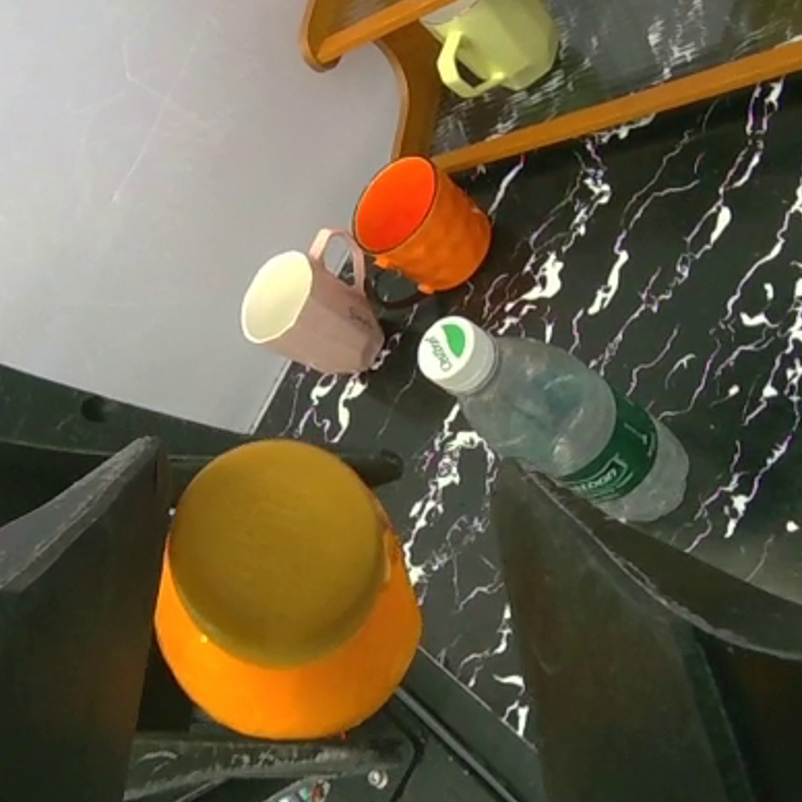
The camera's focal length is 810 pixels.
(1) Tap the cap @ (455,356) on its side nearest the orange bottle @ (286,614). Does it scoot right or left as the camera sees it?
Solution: right
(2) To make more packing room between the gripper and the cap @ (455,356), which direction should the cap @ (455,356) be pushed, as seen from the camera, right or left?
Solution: right
